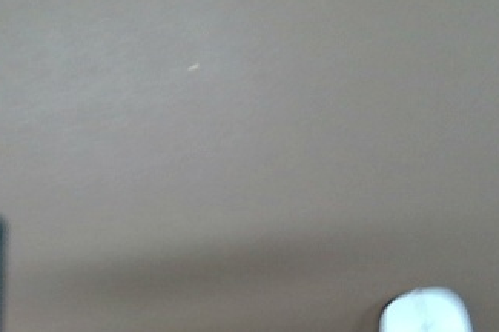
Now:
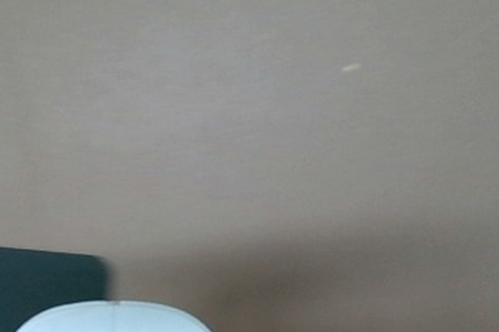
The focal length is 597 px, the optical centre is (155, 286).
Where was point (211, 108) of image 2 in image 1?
[83, 98]
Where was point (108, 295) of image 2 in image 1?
[3, 249]
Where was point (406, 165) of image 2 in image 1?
[234, 148]
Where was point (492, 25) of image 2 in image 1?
[295, 44]
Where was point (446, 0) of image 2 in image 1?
[262, 23]
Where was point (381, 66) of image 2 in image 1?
[215, 71]
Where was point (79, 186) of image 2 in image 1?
out of view
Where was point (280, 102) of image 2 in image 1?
[137, 95]
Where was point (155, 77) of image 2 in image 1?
[39, 71]
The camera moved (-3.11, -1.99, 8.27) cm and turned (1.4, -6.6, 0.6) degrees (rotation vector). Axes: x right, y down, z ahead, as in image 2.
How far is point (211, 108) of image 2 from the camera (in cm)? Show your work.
Same point in image 1: (83, 98)
Lens distortion: small
With the camera's turn undone = (83, 98) rotated by (-1.4, 6.6, -0.6) degrees = (151, 116)
Parallax in x = 151 - 211 = -60 px
Pixels from centre = 151 - 155 = -4 px
Depth = (focal length · move right - pixels from centre · move ahead) / parallax = (597 · (-3.11) - (-4) · 8.27) / (-60) = (-1856.67 - (-33.08)) / (-60) = -1823.59 / (-60) = 30.4 cm
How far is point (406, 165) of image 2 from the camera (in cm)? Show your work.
Same point in image 1: (234, 148)
Lens distortion: small
With the camera's turn undone = (234, 148) rotated by (-1.4, 6.6, -0.6) degrees = (303, 159)
Parallax in x = 303 - 406 = -103 px
Pixels from centre = 303 - 155 = 148 px
Depth = (focal length · move right - pixels from centre · move ahead) / parallax = (597 · (-3.11) - 148 · 8.27) / (-103) = (-1856.67 - 1223.96) / (-103) = -3080.63 / (-103) = 29.9 cm
